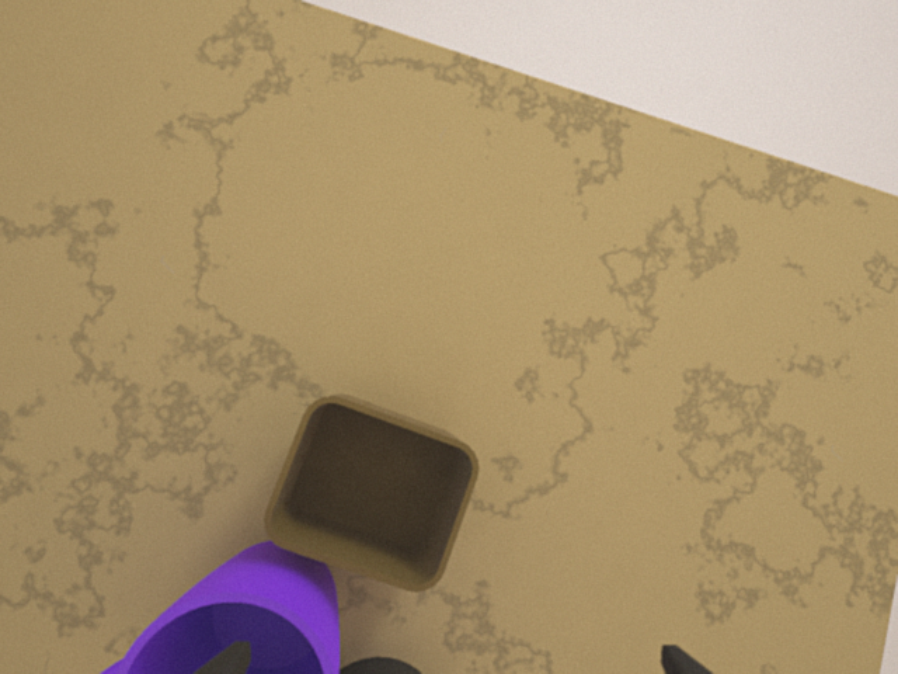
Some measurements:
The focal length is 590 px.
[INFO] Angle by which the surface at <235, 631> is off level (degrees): 0
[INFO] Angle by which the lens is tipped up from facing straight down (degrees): 8
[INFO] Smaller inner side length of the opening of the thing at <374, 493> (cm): 5.5
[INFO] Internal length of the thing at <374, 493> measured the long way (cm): 6.8
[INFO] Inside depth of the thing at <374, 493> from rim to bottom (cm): 5.4
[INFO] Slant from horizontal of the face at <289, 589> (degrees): 88
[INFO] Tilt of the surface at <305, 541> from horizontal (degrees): 89
